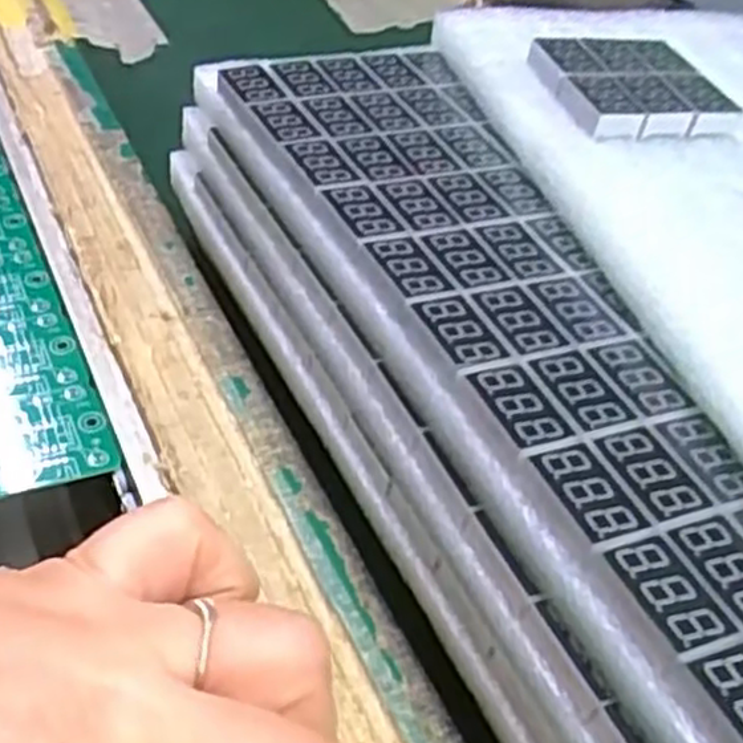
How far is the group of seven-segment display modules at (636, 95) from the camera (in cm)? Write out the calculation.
Opposite edges: (528, 52), (742, 112)
Actual size ≈ 6.4 cm
Apparent size = √((742 − 528)² + (112 − 52)²) = 222 px
Focal length ≈ 910 px
Depth = focal length × actual size / apparent size = 910 × 6.4 / 222 = 26.2 cm
